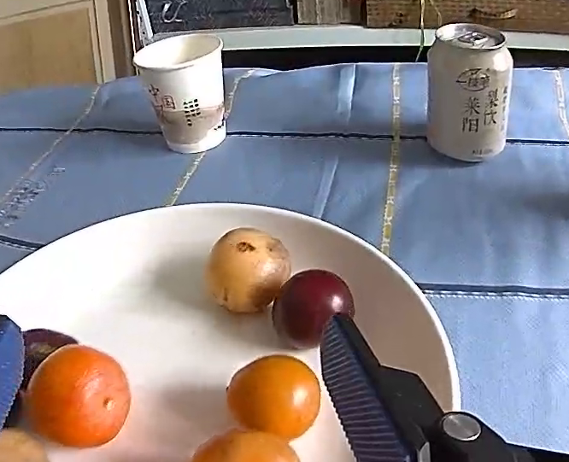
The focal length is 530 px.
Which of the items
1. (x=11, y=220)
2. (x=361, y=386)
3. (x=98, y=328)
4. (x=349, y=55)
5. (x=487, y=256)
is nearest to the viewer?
(x=361, y=386)

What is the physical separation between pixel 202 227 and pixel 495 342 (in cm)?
18.1

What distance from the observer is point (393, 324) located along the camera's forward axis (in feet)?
0.81

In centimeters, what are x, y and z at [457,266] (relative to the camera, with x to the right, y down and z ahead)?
(10.5, 2.2, 30.6)

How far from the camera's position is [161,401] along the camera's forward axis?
0.24m

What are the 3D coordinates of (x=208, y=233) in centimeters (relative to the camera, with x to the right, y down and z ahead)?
(-4.5, 0.2, 31.0)

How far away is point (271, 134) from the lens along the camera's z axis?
1.457 ft

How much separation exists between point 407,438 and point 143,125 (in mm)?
443

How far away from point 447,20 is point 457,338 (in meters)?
1.04

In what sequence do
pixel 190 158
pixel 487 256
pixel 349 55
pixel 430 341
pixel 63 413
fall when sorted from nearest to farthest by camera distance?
pixel 63 413 → pixel 430 341 → pixel 487 256 → pixel 190 158 → pixel 349 55

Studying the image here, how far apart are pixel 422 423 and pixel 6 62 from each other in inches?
57.14

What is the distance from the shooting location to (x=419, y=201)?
0.35 meters

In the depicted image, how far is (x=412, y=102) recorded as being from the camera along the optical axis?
1.484 feet

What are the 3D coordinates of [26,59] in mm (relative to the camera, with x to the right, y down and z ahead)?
(-669, -452, 1211)

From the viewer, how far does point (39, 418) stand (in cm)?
19.9

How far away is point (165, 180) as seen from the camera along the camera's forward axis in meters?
0.40

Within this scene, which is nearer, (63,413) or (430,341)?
(63,413)

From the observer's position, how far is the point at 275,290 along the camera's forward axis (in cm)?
27.2

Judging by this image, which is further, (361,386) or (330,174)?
(330,174)

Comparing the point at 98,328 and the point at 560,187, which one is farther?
the point at 560,187

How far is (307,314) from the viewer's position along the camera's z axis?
9.63 inches

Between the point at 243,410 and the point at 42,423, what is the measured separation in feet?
0.28

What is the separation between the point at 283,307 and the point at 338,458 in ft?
0.25
